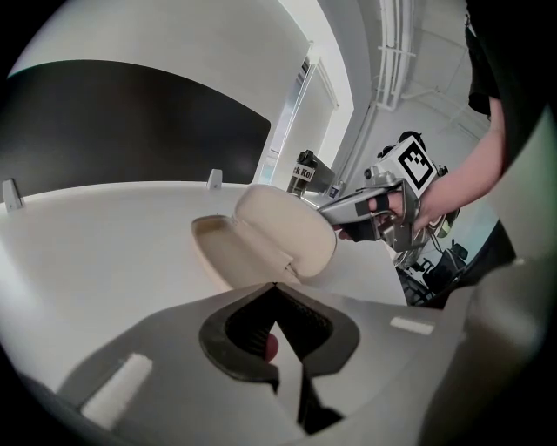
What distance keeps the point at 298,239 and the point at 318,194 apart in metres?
1.078

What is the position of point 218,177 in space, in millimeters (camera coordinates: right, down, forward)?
(-171, -129, 349)

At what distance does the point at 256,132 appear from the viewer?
362 millimetres

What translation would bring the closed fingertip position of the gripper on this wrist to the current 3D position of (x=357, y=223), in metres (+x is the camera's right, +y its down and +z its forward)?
(0.121, -0.051, 0.083)

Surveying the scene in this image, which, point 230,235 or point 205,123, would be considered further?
point 205,123

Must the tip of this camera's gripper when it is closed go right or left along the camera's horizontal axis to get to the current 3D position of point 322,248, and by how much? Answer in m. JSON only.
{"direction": "right", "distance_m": 0.046}

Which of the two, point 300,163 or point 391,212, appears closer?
point 391,212

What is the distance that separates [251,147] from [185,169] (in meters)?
0.209

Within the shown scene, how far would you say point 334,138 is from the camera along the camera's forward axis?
117.0cm

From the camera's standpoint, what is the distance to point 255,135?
1.197 ft

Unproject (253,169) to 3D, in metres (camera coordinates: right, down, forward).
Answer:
(-0.084, -0.187, 0.444)

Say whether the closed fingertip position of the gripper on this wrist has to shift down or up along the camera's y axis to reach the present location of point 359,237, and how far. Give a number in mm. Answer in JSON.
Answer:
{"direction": "up", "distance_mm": 27}

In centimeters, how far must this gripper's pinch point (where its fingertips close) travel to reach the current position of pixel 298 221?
8.0

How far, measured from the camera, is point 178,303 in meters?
0.091

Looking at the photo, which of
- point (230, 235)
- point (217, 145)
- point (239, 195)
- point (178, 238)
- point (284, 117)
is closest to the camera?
point (178, 238)

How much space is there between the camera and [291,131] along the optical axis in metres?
0.777

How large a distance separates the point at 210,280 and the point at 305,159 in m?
0.468

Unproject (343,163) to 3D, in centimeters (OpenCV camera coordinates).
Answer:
(98.6, -87.8, 175.2)

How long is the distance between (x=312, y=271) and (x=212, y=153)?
35.4 cm

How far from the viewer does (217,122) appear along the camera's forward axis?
26.0cm

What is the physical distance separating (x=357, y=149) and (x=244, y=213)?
251.2cm

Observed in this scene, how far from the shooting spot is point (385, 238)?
166 millimetres

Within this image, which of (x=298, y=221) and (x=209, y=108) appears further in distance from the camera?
(x=209, y=108)

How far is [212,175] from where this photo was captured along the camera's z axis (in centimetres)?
33.4

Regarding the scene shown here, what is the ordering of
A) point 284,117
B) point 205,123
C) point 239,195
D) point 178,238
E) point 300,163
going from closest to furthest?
point 178,238 < point 205,123 < point 239,195 < point 300,163 < point 284,117

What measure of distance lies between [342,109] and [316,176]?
95.9 cm

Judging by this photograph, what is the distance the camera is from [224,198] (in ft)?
1.072
